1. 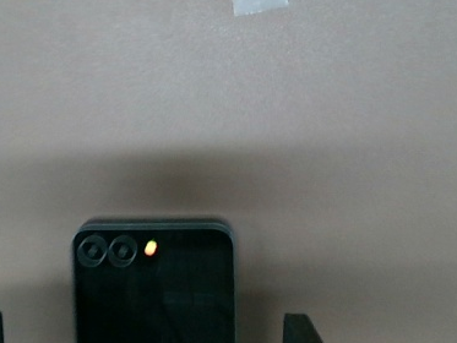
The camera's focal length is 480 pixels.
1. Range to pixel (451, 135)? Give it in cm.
21.8 centimeters
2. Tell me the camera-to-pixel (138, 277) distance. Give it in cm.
20.5 centimeters
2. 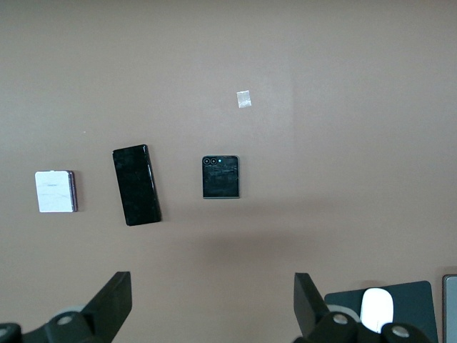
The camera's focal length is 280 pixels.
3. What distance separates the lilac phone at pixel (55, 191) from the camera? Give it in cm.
56.0 centimeters
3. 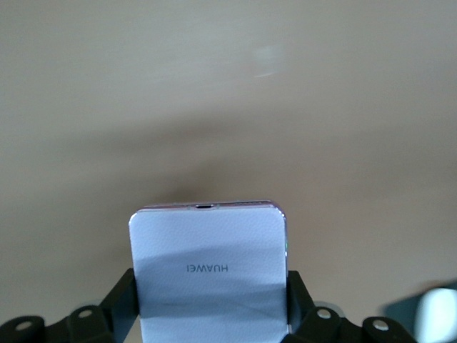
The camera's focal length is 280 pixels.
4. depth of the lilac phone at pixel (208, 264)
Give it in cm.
13.5 centimeters
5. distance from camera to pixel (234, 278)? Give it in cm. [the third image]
13.5 centimeters
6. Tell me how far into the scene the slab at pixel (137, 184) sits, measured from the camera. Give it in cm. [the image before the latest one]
55.5 centimeters
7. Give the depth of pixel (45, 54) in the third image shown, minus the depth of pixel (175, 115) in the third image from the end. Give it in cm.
6.5 centimeters
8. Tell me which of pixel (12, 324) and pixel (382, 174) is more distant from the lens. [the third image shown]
Pixel (382, 174)
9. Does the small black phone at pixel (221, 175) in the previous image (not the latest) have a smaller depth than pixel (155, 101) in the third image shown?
No
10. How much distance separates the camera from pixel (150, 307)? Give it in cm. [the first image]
20.7 centimeters
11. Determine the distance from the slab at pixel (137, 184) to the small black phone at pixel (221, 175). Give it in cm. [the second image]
17.1 centimeters
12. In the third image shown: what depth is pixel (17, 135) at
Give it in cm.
29.0 centimeters
